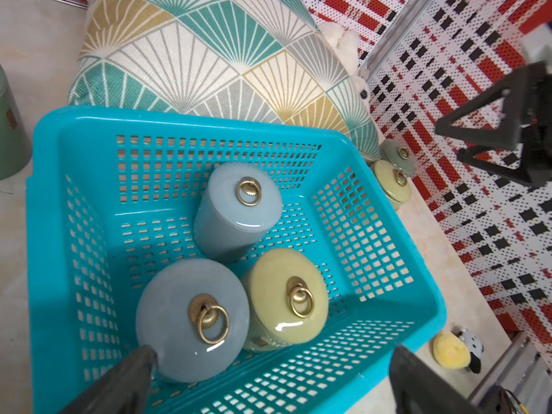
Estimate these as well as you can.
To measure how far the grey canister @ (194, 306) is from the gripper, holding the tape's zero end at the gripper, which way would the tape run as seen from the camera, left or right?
left
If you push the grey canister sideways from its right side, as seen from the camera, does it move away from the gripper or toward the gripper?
away from the gripper
